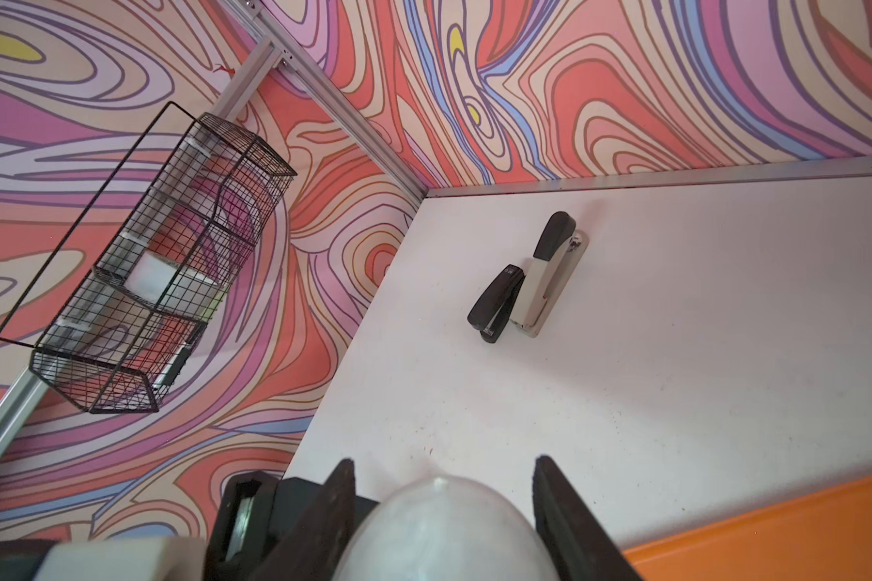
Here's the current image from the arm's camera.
### How far should the end effector advance along its axis to be level with the orange tray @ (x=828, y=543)? [centimeters] Roughly is fine. Reply in plain English.
Around 7cm forward.

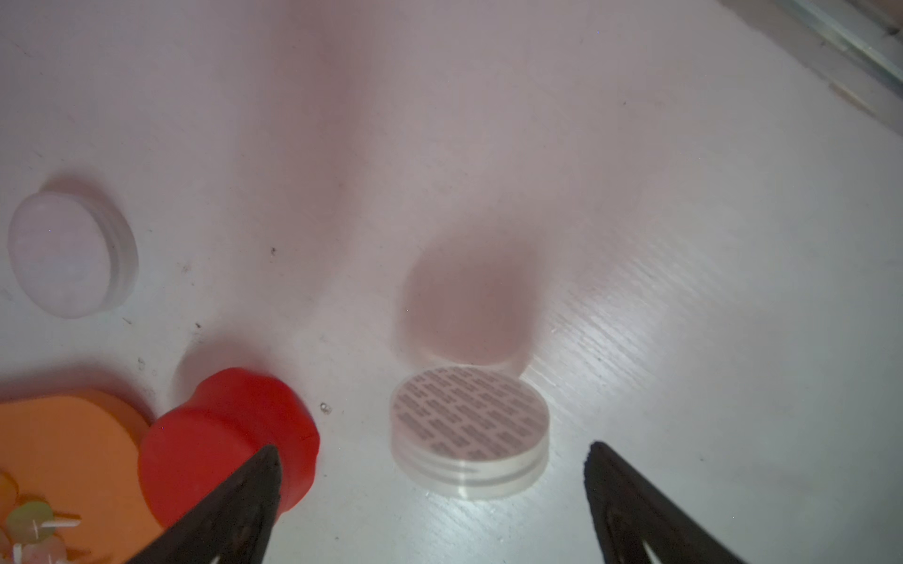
### How far should the end effector advance along its axis to be level with the white lid @ (x=73, y=257)? [centimeters] Roughly is fine. Reply in plain English.
Around 7cm forward.

